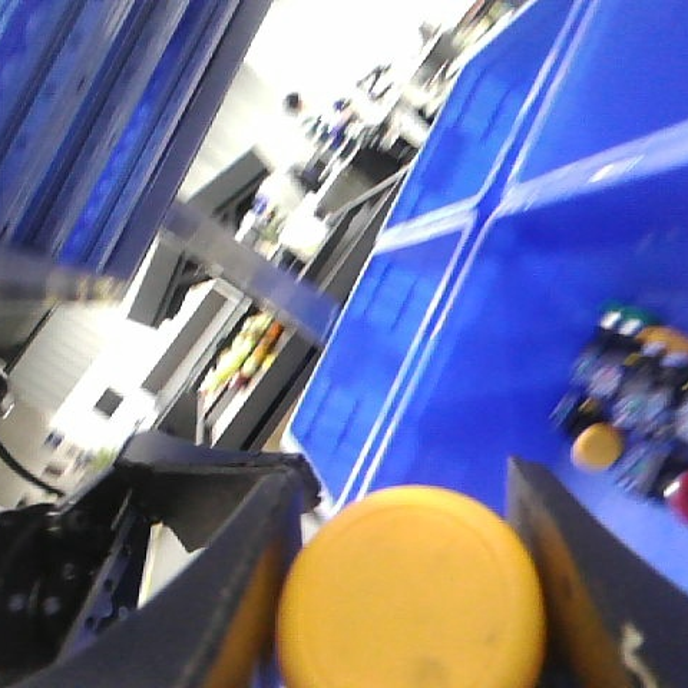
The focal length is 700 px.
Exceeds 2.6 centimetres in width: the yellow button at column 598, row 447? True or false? true
